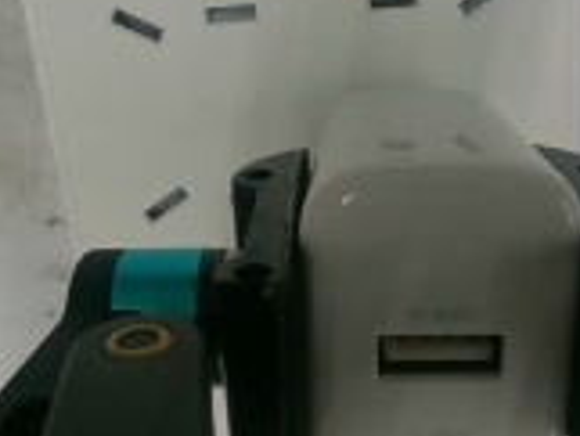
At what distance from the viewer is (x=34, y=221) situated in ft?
0.529

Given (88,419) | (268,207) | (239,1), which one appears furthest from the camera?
(239,1)

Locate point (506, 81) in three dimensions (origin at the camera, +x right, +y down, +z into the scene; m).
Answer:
(0.036, -0.023, 0.128)

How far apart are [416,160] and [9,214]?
112mm

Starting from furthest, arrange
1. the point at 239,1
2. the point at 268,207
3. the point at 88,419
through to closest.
the point at 239,1, the point at 268,207, the point at 88,419

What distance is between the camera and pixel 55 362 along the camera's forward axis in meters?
0.067

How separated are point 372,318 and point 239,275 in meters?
0.013

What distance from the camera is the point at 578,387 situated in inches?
2.78

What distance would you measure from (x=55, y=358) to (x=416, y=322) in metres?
0.031

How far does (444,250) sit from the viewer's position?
0.228 ft

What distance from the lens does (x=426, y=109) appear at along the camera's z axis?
0.321ft

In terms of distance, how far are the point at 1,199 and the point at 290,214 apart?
0.325 ft

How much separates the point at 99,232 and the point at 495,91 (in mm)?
69

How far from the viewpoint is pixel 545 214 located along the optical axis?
69 millimetres

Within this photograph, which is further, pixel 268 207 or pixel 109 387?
pixel 268 207

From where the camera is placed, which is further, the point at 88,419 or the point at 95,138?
the point at 95,138

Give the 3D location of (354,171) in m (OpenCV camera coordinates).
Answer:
(0.006, -0.004, 0.071)

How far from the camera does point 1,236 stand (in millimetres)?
162

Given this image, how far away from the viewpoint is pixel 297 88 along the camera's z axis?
0.127 metres

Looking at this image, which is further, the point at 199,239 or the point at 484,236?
the point at 199,239

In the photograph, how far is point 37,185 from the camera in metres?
0.159

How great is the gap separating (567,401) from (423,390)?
0.049 ft

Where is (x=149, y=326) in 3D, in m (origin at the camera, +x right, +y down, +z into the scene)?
(-0.012, 0.009, 0.068)
